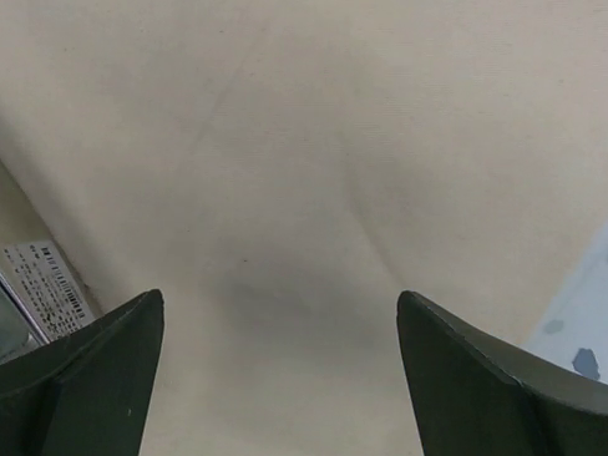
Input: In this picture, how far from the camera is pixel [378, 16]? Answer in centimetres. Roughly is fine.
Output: It's about 17 cm away.
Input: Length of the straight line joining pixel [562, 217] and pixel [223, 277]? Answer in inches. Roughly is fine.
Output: They're about 5 in apart.
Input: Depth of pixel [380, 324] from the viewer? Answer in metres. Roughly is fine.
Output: Pixel [380, 324] sits about 0.19 m away.
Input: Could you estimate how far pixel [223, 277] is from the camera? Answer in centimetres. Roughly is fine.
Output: 19 cm or so.
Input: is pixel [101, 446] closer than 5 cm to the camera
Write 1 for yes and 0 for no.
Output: 0
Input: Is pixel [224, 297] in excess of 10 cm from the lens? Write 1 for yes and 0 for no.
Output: 1
